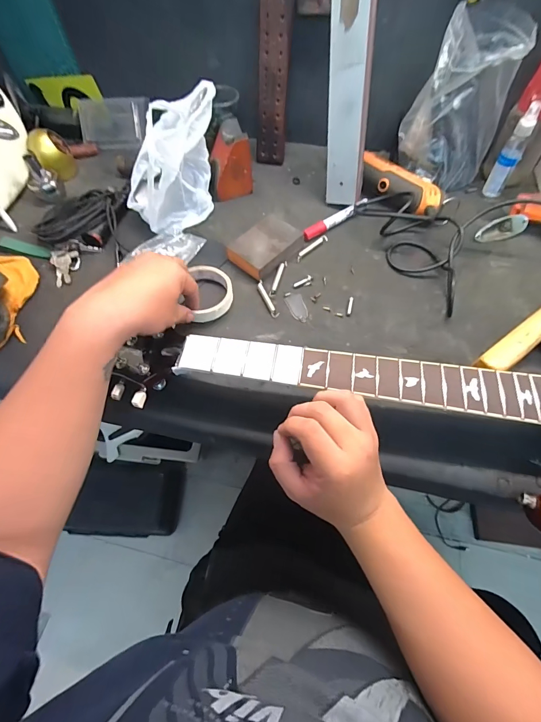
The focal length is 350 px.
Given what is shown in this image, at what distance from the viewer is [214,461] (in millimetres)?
1142

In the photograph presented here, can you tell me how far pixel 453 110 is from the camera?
52.9 centimetres

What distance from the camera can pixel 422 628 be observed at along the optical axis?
31.4 cm

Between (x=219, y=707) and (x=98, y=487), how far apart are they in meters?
0.805

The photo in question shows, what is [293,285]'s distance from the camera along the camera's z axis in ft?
1.678

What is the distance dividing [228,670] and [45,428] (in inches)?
9.64

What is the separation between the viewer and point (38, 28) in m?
0.629

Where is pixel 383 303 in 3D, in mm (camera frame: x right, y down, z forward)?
(159, -81, 491)

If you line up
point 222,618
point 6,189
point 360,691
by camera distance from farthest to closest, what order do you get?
point 6,189 → point 222,618 → point 360,691

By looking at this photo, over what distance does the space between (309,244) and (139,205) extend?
279 mm

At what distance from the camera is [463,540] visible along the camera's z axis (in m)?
1.003

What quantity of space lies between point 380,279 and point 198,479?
0.879 metres

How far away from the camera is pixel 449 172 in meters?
0.581

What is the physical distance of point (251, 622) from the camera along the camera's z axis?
0.340 m

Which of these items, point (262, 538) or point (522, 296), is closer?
point (522, 296)

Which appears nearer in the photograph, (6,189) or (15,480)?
(15,480)

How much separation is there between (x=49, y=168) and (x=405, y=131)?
618mm

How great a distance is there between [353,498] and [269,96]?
2.048ft

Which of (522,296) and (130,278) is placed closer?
(130,278)

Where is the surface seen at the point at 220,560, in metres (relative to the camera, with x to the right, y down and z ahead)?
(-0.075, 0.303, 0.528)

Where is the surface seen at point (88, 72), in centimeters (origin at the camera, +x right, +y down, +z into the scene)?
(-34.9, -55.2, 66.5)

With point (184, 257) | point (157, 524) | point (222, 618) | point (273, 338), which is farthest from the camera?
point (157, 524)

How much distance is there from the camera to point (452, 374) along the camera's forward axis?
0.367m
